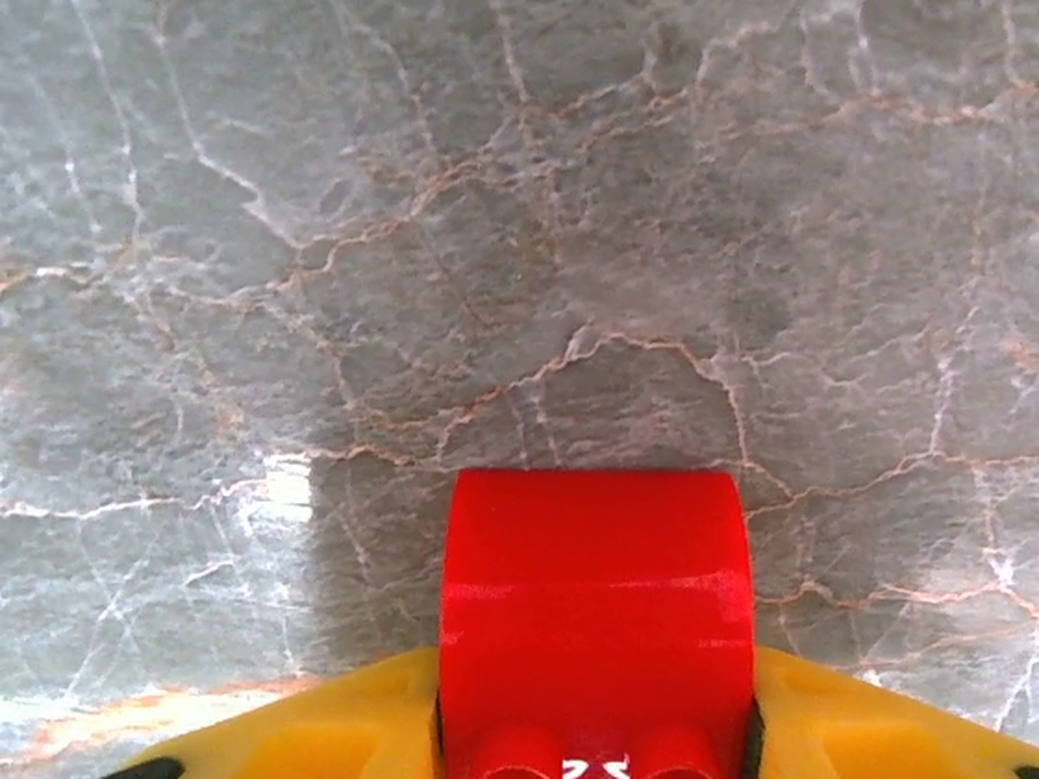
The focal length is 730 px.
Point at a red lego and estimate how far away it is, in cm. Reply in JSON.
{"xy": [599, 591], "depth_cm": 7.2}
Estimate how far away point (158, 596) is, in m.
0.088
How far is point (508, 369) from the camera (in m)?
0.080
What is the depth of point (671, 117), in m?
0.071
